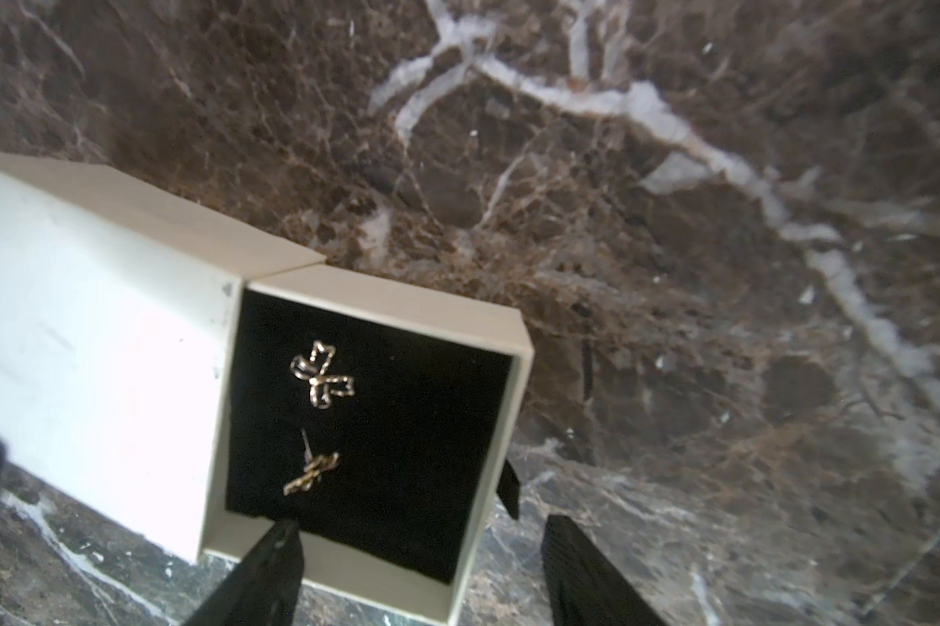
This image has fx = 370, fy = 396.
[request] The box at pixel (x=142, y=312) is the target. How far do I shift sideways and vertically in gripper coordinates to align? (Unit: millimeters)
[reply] 63 mm left and 54 mm up
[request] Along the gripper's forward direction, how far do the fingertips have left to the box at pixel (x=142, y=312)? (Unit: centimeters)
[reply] 1.2 cm
